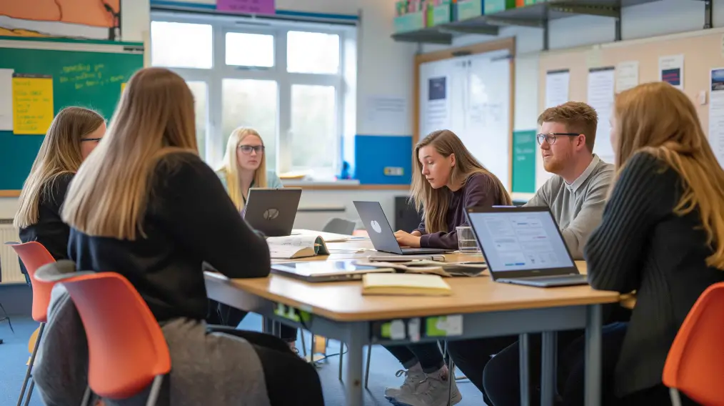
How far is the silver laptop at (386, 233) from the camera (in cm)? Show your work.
Edge pixels: (353, 200), (426, 254)
Physical size ≈ 32.5 cm
Size in the image = √((426 − 353)² + (254 − 200)²) = 91 px
Focal length ≈ 810 px
Depth = focal length × physical size ÷ size in the image = 810 × 32.5 ÷ 91 = 289.3 cm
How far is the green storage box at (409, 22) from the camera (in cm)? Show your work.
Edge pixels: (393, 24), (424, 19)
Physical size ≈ 24.2 cm
Size in the image = √((424 − 393)² + (24 − 19)²) = 31 px
Depth = focal length × physical size ÷ size in the image = 810 × 24.2 ÷ 31 = 632.3 cm
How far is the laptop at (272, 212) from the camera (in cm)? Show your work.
Edge pixels: (243, 212), (296, 212)
Physical size ≈ 21.7 cm
Size in the image = 296 − 243 = 53 px
Depth = focal length × physical size ÷ size in the image = 810 × 21.7 ÷ 53 = 331.6 cm
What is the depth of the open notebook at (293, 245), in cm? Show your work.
Edge pixels: (269, 249), (325, 244)
Physical size ≈ 19.4 cm
Size in the image = √((325 − 269)² + (249 − 244)²) = 56 px
Depth = focal length × physical size ÷ size in the image = 810 × 19.4 ÷ 56 = 280.6 cm
